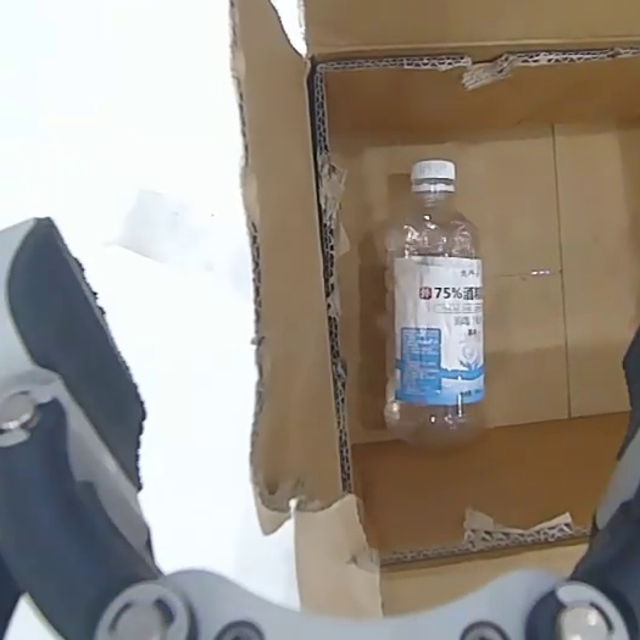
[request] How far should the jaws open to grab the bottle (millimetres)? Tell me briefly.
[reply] Looks like 58 millimeters.
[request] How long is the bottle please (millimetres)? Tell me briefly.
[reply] About 186 millimeters, I think.
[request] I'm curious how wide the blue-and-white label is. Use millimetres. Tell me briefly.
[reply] About 55 millimeters.
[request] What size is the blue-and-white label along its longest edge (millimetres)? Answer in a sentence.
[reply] I make the blue-and-white label about 93 millimeters.
